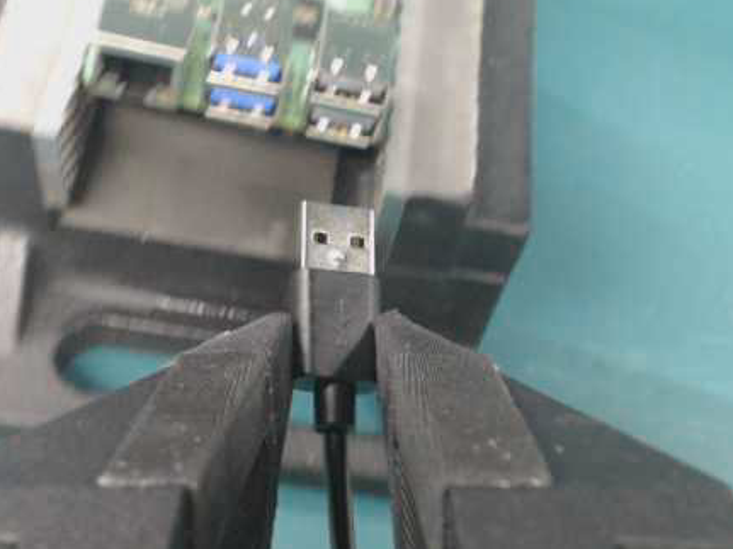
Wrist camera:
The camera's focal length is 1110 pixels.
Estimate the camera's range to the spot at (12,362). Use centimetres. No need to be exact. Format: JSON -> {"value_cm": 21}
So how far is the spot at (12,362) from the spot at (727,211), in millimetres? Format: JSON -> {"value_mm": 177}
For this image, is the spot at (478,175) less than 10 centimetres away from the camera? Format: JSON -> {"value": false}
